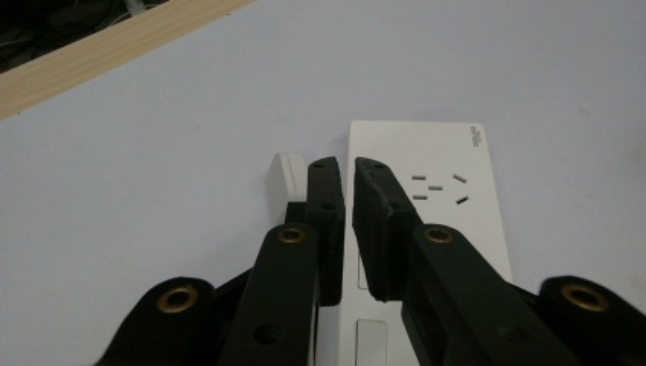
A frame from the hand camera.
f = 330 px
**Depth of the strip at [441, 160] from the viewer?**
20cm

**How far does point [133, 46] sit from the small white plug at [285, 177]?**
23cm

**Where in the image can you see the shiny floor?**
I don't see a shiny floor.

